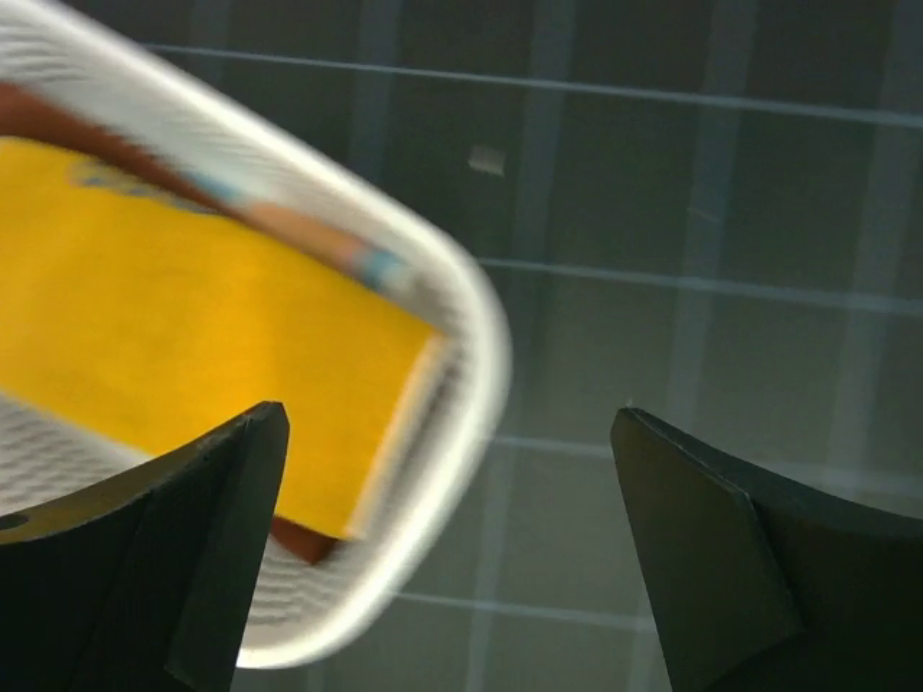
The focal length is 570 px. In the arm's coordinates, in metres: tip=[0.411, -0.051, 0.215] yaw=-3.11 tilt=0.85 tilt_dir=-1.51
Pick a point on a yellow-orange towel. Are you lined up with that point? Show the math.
Yellow-orange towel: at (155, 317)
Where the gripper would land if lowered vertically: (462, 382)
Gap right in the picture ≈ -0.161 m
Gap up in the picture ≈ 0.031 m
Picture right, in the arm's axes = (cos(yaw), sin(yaw)) = (cos(-3.11), sin(-3.11)) = (-1.000, -0.032)
Picture up, in the arm's axes = (-sin(yaw), cos(yaw)) = (0.032, -1.000)
Move = gap right × picture right + gap up × picture up = -0.161 × (-1.000, -0.032) + 0.031 × (0.032, -1.000) = (0.162, -0.026) m
Goal = tip + move = (0.411, -0.051) + (0.162, -0.026) = (0.573, -0.077) m
Length of the move = √(0.162² + (-0.026)²) = 0.164 m
Lined up (within 0.02 m)? 0.164 ≥ 0.02, so no
